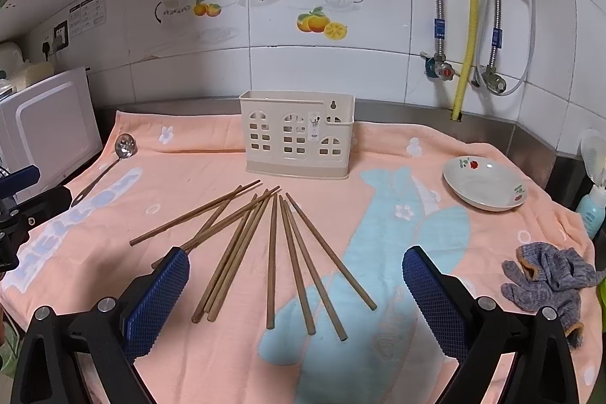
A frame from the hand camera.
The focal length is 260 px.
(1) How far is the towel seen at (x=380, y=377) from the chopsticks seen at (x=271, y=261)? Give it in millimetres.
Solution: About 183 mm.
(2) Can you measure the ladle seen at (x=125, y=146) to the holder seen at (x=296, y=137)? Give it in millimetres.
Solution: About 442 mm.
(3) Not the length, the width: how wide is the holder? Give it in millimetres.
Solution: About 189 mm.
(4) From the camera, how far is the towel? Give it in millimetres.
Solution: About 177 mm.
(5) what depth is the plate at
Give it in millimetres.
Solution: About 427 mm.
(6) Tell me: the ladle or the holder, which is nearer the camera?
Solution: The holder.
